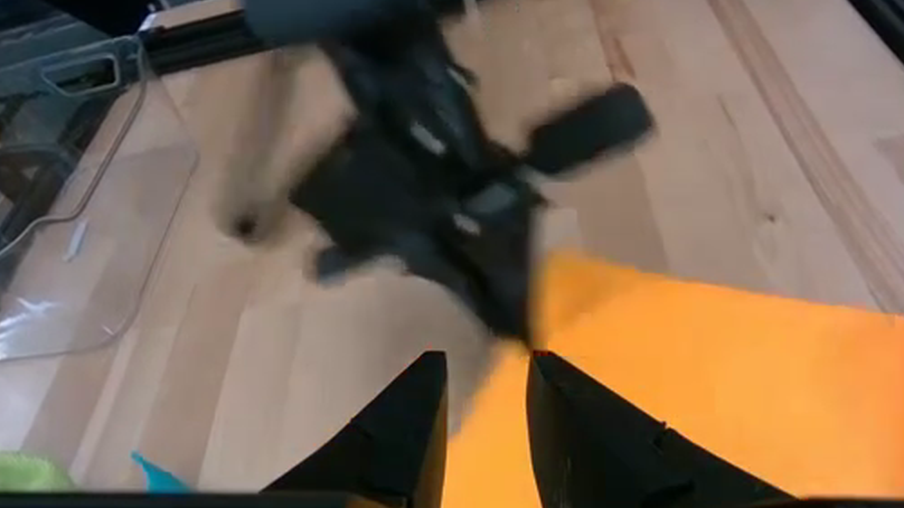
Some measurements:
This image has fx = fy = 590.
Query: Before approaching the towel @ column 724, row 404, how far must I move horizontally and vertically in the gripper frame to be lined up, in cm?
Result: The sideways and vertical offset from the gripper's axis to the towel @ column 724, row 404 is 12.9 centimetres to the right and 9.8 centimetres down.
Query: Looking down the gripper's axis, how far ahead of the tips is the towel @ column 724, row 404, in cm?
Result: Around 15.1 centimetres to go.
